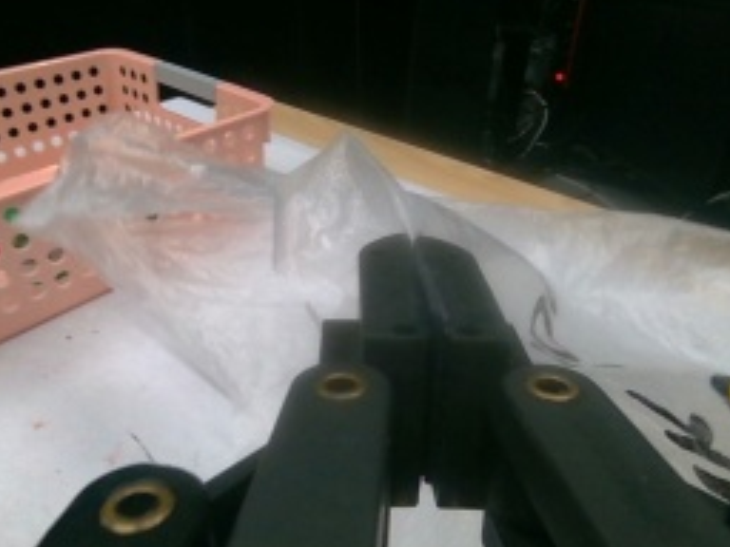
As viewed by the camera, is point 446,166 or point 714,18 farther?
point 714,18

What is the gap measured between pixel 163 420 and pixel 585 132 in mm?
1829

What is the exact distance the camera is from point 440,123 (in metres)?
1.658

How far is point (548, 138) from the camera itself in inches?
75.05

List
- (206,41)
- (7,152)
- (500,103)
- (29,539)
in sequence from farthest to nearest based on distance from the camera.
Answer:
(500,103) → (206,41) → (7,152) → (29,539)

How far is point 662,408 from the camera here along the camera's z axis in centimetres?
27.9

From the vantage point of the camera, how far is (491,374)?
7.8 cm

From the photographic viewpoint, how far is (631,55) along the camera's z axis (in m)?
1.668

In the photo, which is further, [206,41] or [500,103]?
[500,103]

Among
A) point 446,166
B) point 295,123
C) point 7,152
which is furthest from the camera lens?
point 295,123

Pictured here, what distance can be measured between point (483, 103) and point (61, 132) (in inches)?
53.22

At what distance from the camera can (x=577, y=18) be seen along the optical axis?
5.797 ft

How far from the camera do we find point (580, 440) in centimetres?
6.2

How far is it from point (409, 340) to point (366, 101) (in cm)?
155.6

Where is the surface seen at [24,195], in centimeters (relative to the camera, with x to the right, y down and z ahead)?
(-16.6, -3.8, 29.9)

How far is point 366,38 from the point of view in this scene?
1.481 m

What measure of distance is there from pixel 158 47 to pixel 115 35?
0.106m

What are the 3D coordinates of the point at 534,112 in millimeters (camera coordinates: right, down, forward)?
(507, -481, 1850)

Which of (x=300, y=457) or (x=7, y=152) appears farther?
(x=7, y=152)

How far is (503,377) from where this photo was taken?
0.242ft

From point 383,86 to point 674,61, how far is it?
2.442 feet

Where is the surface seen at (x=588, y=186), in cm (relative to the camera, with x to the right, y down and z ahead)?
(67.5, -26.3, 187.0)

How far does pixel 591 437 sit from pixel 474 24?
1633mm
